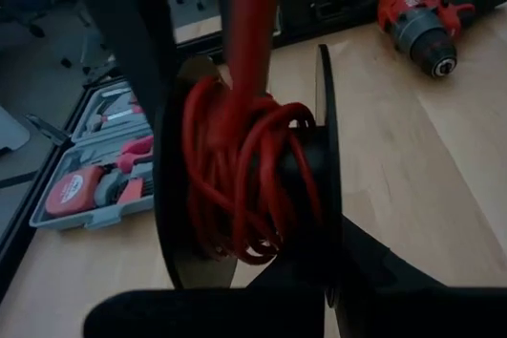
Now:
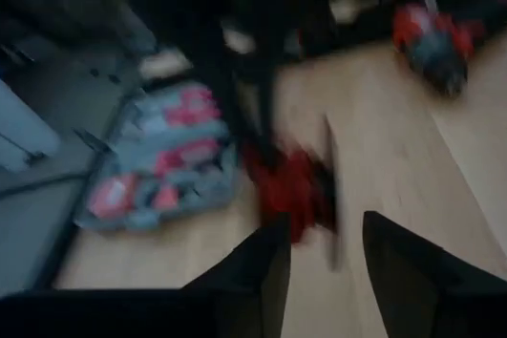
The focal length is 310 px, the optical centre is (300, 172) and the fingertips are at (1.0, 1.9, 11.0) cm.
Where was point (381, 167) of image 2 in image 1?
[367, 154]
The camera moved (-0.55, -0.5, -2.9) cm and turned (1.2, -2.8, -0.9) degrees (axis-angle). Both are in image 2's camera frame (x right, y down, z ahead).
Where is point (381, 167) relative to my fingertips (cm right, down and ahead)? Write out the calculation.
In image 1: (367, 154)
Lens distortion: small
With the camera's turn undone = (367, 154) rotated by (-1.2, 2.8, 0.9) degrees = (383, 162)
Shift in y = 162 - 167 = -5 px, too small to triangulate
Depth by eye ~ 34.8 cm
Right of the camera = (x - centre x) * depth / focal length = (381 - 300) * 34.8 / 310 = 9.1 cm
Down from the camera = (y - centre y) * depth / focal length = (167 - 172) * 34.8 / 310 = -0.6 cm
Offset = (right, down, depth) - fingertips = (9.1, -0.6, 34.8) - (1.0, 1.9, 11.0) = (8.1, -2.5, 23.8) cm
Between the fingers? no
